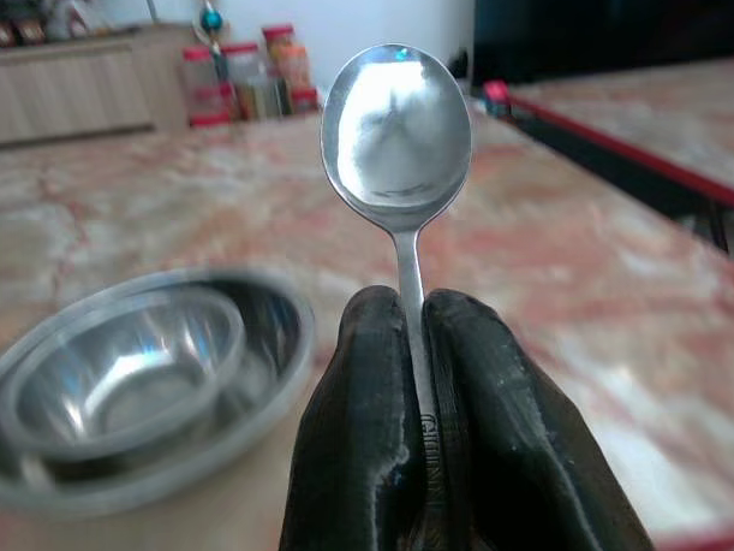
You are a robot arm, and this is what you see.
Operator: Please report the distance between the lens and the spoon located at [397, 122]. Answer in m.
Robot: Around 0.130 meters.
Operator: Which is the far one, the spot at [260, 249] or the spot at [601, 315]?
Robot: The spot at [260, 249].
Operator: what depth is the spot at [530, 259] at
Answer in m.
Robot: Around 0.388 meters.
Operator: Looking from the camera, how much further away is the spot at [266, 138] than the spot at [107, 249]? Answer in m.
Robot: Around 0.351 meters.
